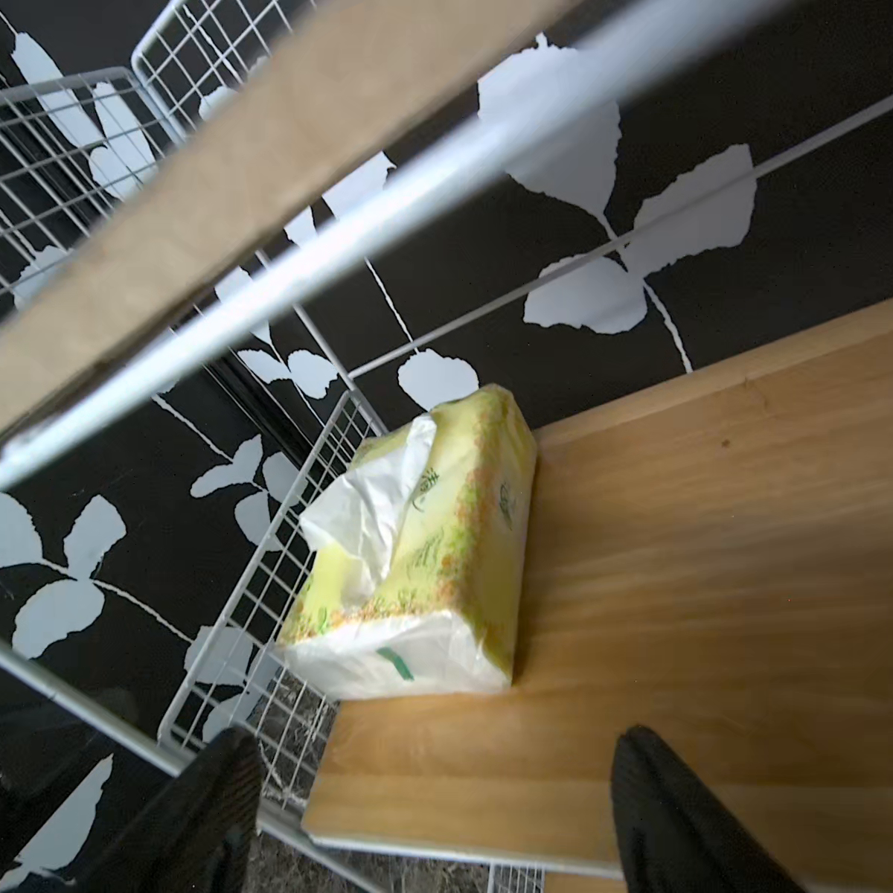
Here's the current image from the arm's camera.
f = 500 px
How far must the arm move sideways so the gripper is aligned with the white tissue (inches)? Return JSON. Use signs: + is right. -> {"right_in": -1.3}
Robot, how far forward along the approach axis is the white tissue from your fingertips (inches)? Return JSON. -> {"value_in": 4.4}
